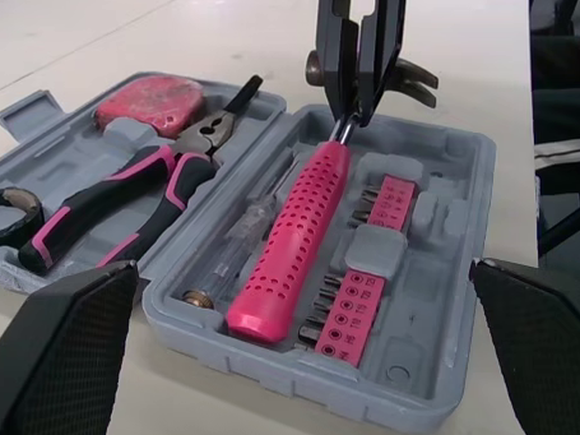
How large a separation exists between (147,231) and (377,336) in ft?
0.36

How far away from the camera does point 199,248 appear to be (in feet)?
0.70

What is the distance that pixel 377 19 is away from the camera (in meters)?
0.23

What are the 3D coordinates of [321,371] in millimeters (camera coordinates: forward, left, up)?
(164, -10, -51)

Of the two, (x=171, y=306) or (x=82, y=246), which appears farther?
(x=82, y=246)

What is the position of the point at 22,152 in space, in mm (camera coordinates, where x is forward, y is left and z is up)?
(269, 149, 36)

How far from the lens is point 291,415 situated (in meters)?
0.17

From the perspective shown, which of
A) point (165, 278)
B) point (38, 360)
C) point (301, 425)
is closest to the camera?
point (38, 360)

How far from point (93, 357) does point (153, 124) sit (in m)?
0.25

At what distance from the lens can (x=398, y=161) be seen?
27.5cm

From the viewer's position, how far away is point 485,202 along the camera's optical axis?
24.8 centimetres

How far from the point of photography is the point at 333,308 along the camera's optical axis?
192 millimetres

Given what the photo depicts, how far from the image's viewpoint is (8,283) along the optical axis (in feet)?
0.68

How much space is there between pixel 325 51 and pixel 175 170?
0.10 m

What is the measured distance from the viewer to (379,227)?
22.8 cm

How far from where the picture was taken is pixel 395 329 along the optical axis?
195mm

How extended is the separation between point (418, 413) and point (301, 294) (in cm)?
6.9

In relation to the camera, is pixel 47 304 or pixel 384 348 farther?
pixel 384 348

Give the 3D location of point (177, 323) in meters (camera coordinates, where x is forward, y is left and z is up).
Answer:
(0.180, 0.041, -0.039)

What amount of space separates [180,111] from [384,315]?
188 millimetres

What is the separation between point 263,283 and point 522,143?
8.87 inches

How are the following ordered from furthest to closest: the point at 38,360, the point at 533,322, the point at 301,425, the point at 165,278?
the point at 165,278 > the point at 301,425 > the point at 533,322 > the point at 38,360

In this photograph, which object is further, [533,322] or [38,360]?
[533,322]
